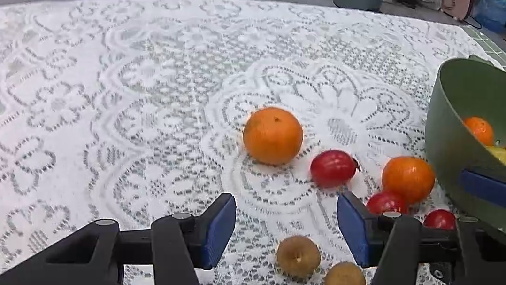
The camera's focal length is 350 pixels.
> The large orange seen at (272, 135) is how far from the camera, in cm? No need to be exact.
About 27 cm.
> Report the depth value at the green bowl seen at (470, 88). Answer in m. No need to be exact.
About 0.36 m.
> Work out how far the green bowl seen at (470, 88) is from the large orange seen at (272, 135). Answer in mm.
About 246 mm.
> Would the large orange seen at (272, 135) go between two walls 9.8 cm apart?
Yes.
